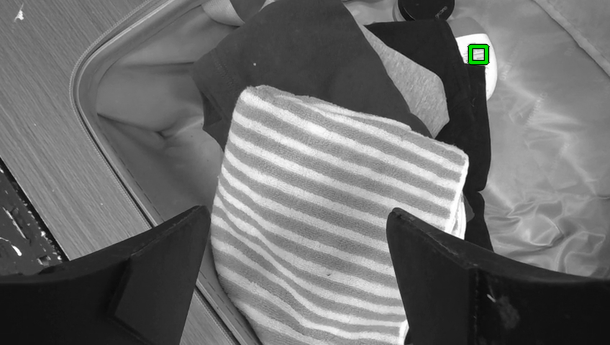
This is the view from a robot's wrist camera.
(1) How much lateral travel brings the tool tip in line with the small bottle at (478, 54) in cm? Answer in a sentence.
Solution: Taken left-right from the claw, the small bottle at (478, 54) is located 20.5 cm to the right.
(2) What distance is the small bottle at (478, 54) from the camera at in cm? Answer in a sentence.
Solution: From the viewpoint of this photo, the small bottle at (478, 54) is 34.8 cm away.
